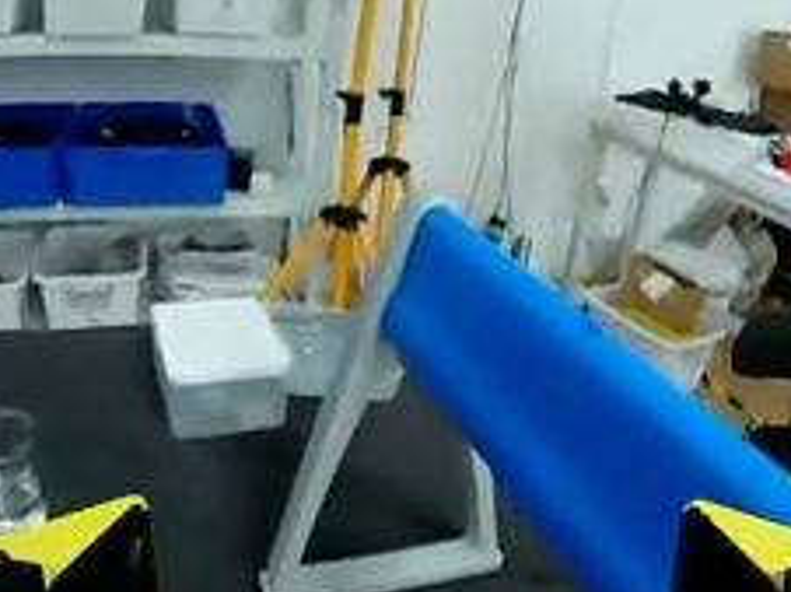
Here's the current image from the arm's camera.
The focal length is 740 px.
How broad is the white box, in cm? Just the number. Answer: 11.4
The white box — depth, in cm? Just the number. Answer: 58.7
